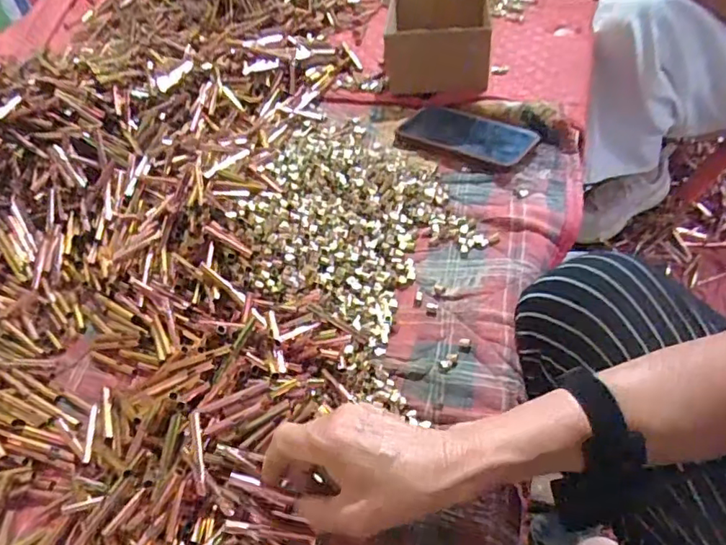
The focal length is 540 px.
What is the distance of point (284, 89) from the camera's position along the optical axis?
0.730 meters

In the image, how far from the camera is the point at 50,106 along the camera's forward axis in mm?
643

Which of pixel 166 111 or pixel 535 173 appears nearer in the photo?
pixel 535 173

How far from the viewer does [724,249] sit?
1088mm

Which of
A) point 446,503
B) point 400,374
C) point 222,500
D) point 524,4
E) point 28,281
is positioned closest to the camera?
point 446,503

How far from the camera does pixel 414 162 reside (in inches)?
24.16

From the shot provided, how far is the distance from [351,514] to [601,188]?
883 mm

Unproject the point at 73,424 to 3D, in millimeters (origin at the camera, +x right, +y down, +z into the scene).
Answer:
(-243, 129, 453)

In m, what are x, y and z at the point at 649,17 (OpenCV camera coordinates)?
(0.395, -0.347, 0.763)

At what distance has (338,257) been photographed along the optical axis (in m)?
0.507

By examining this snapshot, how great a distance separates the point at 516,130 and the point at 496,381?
32.7 cm

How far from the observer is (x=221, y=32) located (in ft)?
2.760

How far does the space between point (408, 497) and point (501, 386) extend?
0.146 m

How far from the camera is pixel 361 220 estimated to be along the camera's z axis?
0.544m

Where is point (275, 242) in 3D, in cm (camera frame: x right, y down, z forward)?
(-7.8, -2.5, 49.5)

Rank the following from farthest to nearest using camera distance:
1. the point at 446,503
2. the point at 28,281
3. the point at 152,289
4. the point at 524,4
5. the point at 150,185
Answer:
1. the point at 524,4
2. the point at 150,185
3. the point at 28,281
4. the point at 152,289
5. the point at 446,503

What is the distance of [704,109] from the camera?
2.892ft

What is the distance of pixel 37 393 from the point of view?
479 millimetres

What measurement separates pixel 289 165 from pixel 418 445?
342 mm

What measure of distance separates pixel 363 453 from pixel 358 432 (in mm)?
14

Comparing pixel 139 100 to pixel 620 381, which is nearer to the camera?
pixel 620 381

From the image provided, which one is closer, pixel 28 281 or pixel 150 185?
pixel 28 281

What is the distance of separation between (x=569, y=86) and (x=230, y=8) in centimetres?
50.4
